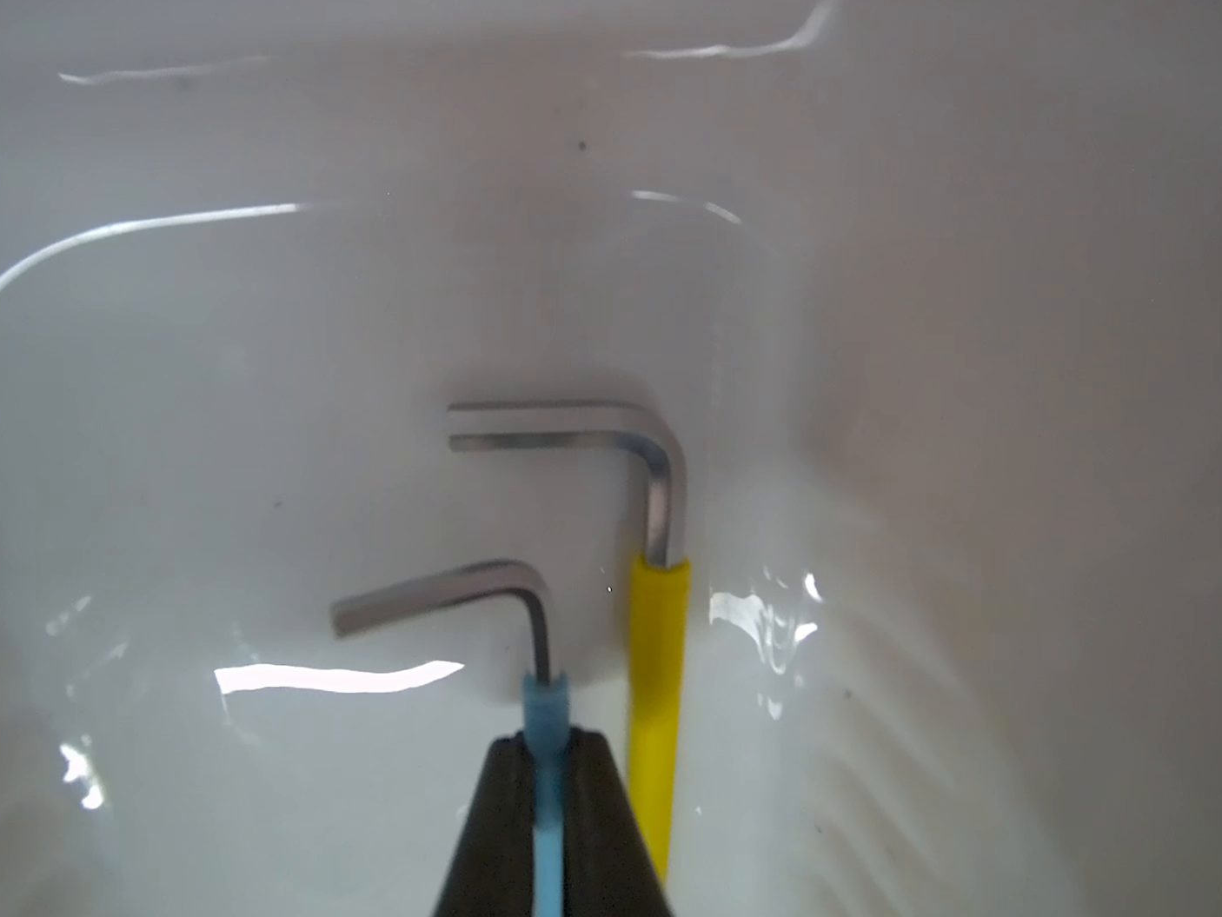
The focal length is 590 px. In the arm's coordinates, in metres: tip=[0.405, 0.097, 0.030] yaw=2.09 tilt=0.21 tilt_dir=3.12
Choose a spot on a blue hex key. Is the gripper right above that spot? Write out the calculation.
Blue hex key: at (546, 698)
Spot straight below the gripper: (540, 786)
Error right in the picture ≈ 0.000 m
Error up in the picture ≈ 0.017 m
Picture right, in the arm's axes = (cos(yaw), sin(yaw)) = (cos(2.09), sin(2.09)) = (-0.496, 0.868)
Picture up, in the arm's axes = (-sin(yaw), cos(yaw)) = (-0.868, -0.496)
Move = error right * picture right + error up * picture up = 0.000 * (-0.496, 0.868) + 0.017 * (-0.868, -0.496) = (-0.015, -0.008) m
Target = tip + move = (0.405, 0.097) + (-0.015, -0.008) = (0.390, 0.089) m
Length of the move = sqrt((-0.015)^2 + (-0.008)^2) = 0.017 m
Lined up (within 0.02 m)? 0.017 < 0.02, so yes
